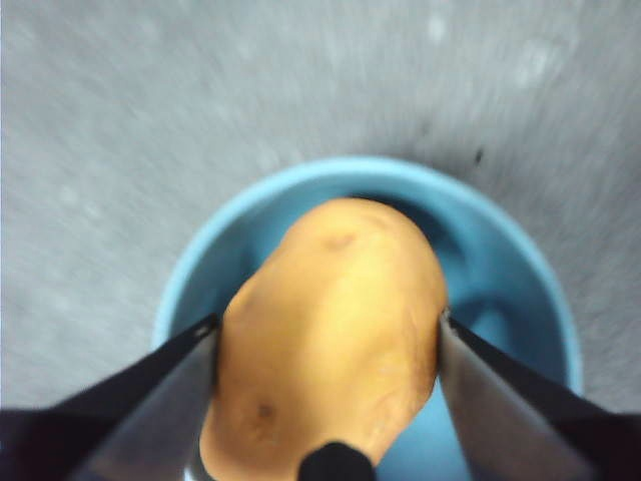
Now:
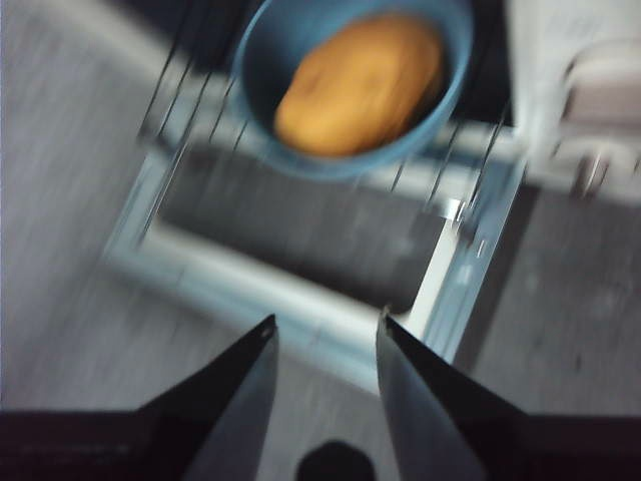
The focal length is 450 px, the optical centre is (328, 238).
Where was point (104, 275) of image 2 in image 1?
out of view
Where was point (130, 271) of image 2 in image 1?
out of view
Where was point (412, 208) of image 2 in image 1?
out of view
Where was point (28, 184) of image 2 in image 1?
out of view
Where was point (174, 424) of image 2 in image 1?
on the gripper
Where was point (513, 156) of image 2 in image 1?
out of view
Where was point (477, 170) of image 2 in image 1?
out of view
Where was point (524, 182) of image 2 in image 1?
out of view
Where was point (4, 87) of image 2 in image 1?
out of view
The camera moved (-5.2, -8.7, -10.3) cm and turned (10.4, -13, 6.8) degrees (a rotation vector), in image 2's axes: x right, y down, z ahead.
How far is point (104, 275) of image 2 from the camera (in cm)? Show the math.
In image 1: out of view, so can't triangulate
Depth ≈ 42.9 cm
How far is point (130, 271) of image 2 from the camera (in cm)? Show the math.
In image 1: out of view, so can't triangulate
Depth ≈ 41.7 cm
